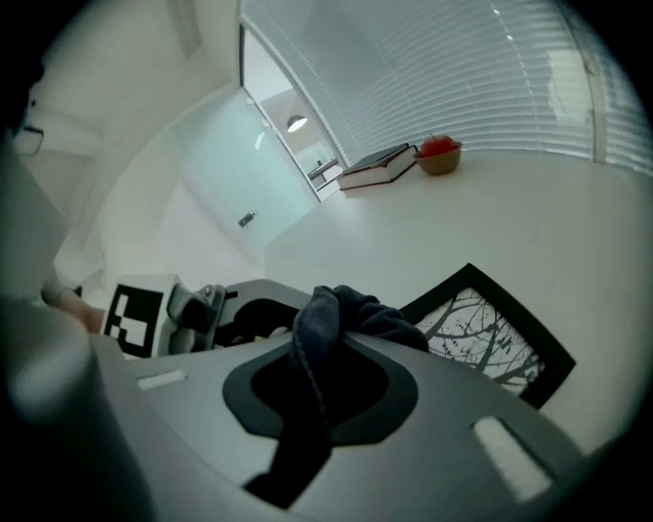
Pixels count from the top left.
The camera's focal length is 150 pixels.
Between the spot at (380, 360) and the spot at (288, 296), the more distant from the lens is the spot at (288, 296).
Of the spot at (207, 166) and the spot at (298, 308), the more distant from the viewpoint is the spot at (207, 166).
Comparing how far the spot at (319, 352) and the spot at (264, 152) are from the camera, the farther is the spot at (264, 152).
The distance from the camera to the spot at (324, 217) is 44.7 cm.
